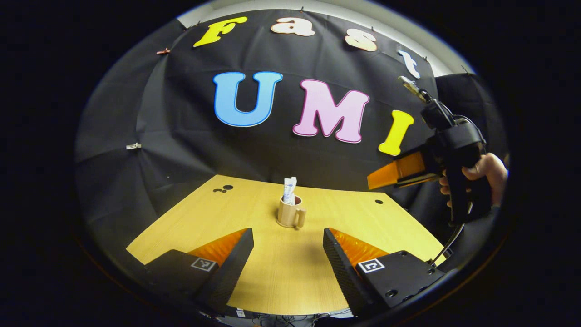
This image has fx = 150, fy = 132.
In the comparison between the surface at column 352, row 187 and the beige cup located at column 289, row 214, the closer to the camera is the beige cup located at column 289, row 214.
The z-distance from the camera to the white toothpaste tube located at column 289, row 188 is 47.0 centimetres.
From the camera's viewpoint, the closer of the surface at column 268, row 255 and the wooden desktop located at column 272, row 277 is the wooden desktop located at column 272, row 277.
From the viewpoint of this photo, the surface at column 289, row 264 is 30.1 centimetres away.
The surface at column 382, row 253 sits 8.2 centimetres from the camera.
